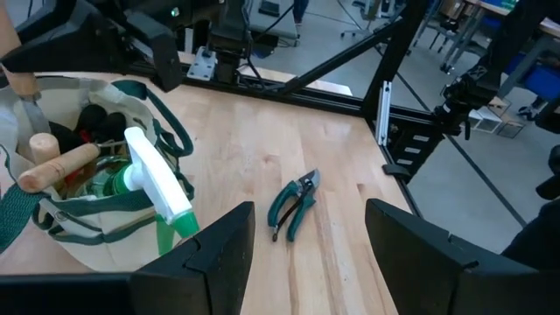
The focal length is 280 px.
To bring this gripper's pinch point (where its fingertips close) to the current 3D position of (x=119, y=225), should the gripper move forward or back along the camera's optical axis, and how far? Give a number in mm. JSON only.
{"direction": "forward", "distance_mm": 105}

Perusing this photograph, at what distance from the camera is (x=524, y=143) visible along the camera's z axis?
3.090 m

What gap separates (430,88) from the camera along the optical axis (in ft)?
11.522

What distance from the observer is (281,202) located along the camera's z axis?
0.404m

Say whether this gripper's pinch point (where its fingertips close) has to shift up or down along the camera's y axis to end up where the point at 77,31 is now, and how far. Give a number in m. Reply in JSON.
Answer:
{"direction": "up", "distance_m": 0.118}

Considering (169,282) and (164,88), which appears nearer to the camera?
(169,282)

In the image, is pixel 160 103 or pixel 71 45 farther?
pixel 160 103

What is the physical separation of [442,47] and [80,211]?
566.1cm

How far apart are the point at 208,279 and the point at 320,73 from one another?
62.5cm

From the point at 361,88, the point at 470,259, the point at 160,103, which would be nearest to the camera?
the point at 470,259

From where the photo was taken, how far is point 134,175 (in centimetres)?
20.4

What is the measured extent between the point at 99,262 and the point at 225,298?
23.6 cm

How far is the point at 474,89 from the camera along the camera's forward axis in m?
0.654

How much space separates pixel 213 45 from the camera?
59.5cm

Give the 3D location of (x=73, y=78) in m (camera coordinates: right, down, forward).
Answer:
(-0.226, -0.089, 0.303)

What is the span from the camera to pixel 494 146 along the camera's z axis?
9.308ft

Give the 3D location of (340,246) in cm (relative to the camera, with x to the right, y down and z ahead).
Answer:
(8.1, 12.0, 39.4)

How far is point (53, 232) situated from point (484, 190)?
2640mm

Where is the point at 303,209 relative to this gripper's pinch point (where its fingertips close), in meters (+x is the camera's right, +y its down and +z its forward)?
(0.020, 0.052, 0.303)

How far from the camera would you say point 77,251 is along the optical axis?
0.234 metres

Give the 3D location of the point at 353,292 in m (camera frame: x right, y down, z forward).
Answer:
(0.087, 0.162, 0.345)

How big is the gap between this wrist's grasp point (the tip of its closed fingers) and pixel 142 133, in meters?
0.159

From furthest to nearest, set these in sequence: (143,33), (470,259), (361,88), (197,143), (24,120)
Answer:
(361,88) → (197,143) → (24,120) → (143,33) → (470,259)

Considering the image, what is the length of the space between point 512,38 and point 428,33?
5.538 metres

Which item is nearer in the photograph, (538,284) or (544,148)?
(538,284)

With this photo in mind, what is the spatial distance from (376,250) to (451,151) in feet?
9.384

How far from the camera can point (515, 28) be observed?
0.558m
